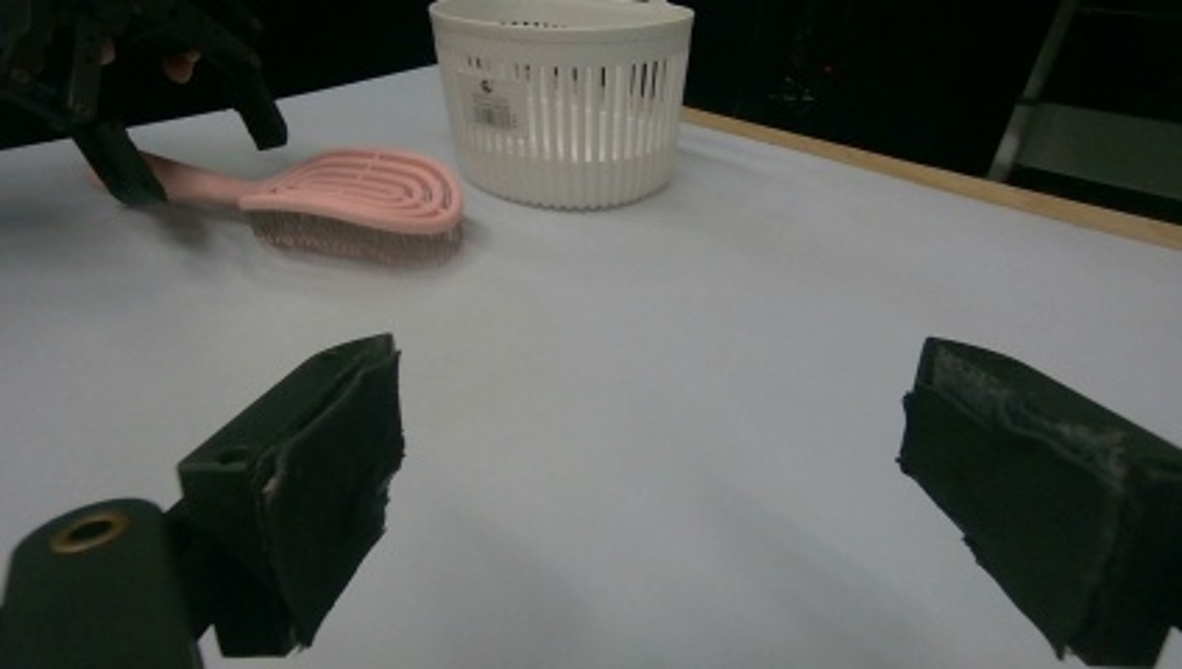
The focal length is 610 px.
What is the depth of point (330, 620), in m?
0.159
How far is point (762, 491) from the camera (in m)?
0.194
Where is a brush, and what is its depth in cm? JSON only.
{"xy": [363, 196], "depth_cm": 30.5}
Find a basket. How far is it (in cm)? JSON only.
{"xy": [567, 104], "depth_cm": 31.9}
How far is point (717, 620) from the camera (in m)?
0.160
